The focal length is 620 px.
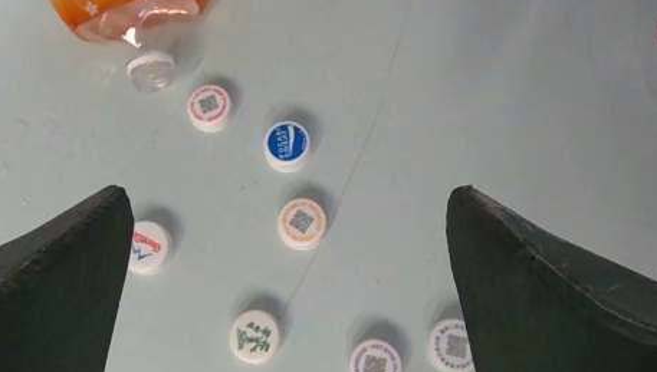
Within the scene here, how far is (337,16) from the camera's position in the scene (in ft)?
1.393

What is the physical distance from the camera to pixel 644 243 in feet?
1.244

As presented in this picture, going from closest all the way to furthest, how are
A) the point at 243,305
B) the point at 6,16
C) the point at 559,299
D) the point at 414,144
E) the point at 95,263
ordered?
the point at 559,299, the point at 95,263, the point at 243,305, the point at 414,144, the point at 6,16

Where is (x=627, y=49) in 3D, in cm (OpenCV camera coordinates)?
(19.7, -9.1, 41.3)

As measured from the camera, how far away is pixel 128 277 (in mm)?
379

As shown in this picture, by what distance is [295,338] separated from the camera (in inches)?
14.48

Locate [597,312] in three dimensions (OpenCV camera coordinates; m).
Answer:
(0.033, 0.015, 0.079)

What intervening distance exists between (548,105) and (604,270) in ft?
1.080

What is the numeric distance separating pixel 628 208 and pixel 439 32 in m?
0.162

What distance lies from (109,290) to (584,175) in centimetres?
33.0

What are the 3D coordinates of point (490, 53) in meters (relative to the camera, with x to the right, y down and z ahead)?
(0.108, -0.089, 0.415)

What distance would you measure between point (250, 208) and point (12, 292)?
30.2 centimetres

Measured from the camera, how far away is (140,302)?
0.375 m

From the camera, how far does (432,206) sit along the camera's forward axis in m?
0.388

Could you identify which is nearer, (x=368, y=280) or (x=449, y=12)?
(x=368, y=280)

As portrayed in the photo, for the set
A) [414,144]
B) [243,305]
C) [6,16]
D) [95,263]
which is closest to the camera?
[95,263]

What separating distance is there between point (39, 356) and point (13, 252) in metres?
0.018

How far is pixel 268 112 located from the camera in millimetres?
406

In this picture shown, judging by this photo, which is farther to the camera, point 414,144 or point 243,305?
point 414,144

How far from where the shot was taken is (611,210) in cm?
38.5

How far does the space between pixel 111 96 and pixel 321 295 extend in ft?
0.637

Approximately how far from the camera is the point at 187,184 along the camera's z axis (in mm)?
394

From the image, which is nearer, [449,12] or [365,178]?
[365,178]
